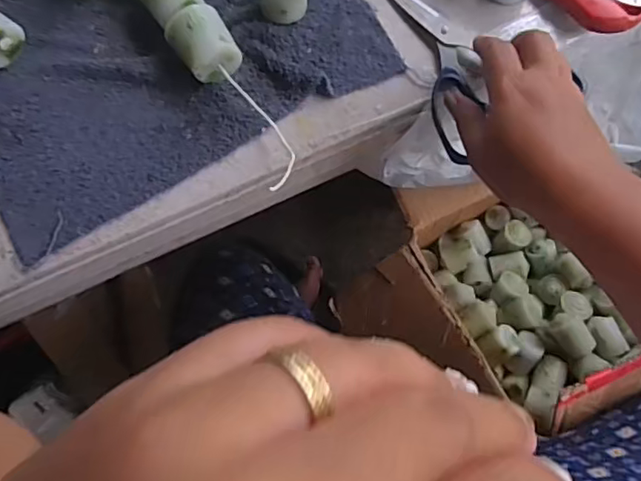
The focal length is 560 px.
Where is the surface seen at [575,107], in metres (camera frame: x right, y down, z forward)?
(0.146, -0.076, 0.308)

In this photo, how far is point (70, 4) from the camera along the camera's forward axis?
420 millimetres

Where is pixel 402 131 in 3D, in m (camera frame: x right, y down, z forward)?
(0.060, -0.080, 0.399)

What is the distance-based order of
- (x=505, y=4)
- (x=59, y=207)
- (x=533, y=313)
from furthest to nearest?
1. (x=533, y=313)
2. (x=505, y=4)
3. (x=59, y=207)

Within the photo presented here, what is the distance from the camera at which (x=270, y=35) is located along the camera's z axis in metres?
0.397

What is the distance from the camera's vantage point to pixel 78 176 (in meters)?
0.371

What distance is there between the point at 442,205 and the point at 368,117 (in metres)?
0.334

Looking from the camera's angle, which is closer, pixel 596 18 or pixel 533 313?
pixel 596 18

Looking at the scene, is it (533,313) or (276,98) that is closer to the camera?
(276,98)

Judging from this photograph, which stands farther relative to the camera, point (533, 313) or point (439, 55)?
point (533, 313)

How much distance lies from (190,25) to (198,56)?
0.074 ft

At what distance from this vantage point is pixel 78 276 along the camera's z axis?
14.73 inches

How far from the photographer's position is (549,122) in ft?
0.980

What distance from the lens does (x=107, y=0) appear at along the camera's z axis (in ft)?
1.375

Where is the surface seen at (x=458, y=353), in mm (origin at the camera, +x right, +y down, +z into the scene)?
(158, 124, 645)

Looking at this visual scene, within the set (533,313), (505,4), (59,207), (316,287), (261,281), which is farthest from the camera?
(316,287)

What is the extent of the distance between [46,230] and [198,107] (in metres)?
0.122

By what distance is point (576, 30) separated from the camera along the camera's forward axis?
0.394m

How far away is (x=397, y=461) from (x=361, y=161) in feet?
1.095

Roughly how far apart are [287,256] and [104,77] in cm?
73.8

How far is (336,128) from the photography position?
0.381m

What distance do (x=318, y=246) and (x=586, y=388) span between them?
0.676 metres

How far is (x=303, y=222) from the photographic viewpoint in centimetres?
110.6
